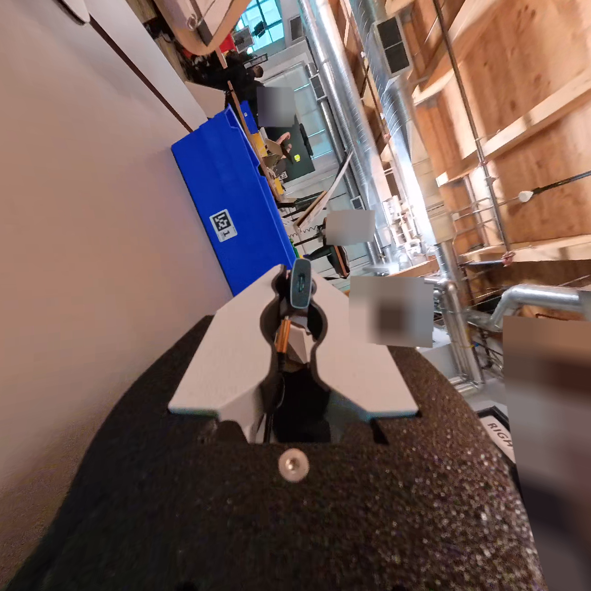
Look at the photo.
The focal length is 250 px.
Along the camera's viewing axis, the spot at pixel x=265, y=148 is 3.55 m out.
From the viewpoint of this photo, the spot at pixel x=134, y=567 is 0.04 m away.
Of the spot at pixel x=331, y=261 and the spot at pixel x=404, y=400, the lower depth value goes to the spot at pixel x=404, y=400.
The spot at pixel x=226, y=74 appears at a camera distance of 3.05 m.
